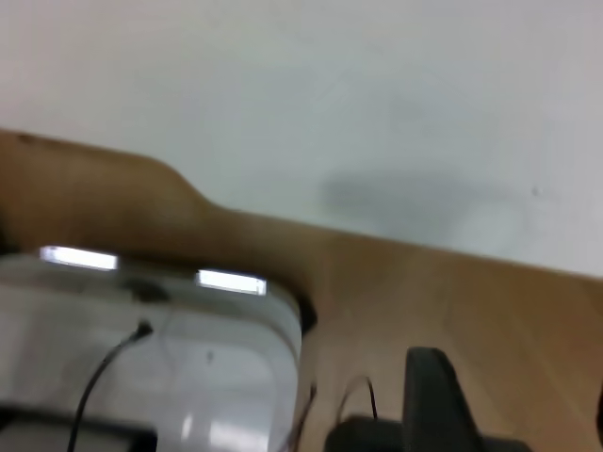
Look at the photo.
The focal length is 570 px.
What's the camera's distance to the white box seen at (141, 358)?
40.2 centimeters
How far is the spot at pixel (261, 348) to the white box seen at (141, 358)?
8.4 centimeters
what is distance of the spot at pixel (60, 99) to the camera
39.4 centimeters
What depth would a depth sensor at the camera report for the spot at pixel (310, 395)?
41.8 centimeters
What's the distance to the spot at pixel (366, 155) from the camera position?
39.2 centimeters
